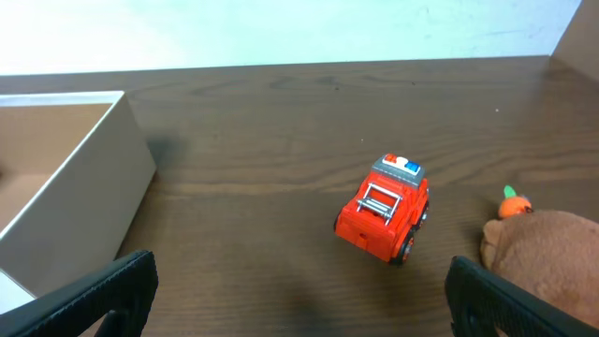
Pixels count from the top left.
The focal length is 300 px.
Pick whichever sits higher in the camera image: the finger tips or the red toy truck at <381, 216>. In the camera image, the red toy truck at <381, 216> appears higher than the finger tips.
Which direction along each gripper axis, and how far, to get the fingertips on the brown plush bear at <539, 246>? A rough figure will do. Go 15 cm to the right, 5 cm down and 8 cm forward.
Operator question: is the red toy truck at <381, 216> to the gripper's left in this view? no
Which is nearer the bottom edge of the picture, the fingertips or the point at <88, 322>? The point at <88, 322> is nearer the bottom of the picture than the fingertips.
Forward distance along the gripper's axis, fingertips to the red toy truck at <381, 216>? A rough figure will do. 13 cm.
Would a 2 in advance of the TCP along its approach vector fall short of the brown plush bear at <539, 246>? yes
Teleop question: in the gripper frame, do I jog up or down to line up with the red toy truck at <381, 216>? In the gripper frame, pointing straight at the red toy truck at <381, 216> requires the gripper to move down.
